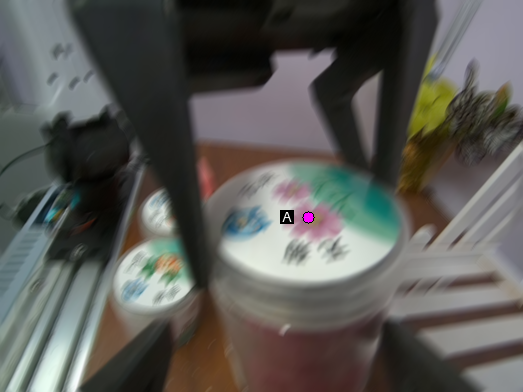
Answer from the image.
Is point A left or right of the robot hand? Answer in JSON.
{"result": "right"}
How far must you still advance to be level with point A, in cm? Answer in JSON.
{"result_cm": 2.3}
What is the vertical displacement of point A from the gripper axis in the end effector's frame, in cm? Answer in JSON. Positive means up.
{"up_cm": 3.6}
